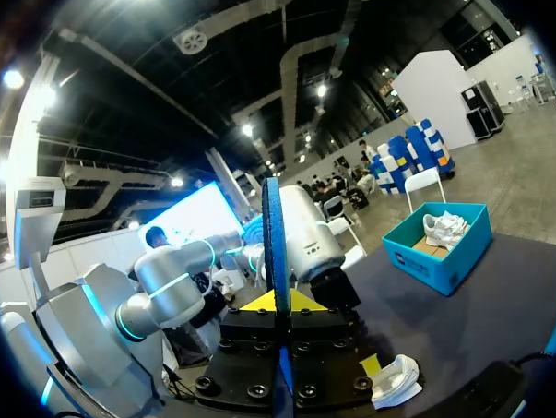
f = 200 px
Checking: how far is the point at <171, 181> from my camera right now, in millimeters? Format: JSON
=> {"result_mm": 5412}
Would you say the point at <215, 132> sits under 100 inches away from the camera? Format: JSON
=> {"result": false}
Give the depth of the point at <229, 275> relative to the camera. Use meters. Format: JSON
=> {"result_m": 4.10}
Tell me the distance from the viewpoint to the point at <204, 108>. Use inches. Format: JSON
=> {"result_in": 167}
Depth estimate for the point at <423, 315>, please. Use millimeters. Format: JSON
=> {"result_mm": 378}
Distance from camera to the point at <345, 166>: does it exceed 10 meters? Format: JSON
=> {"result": false}
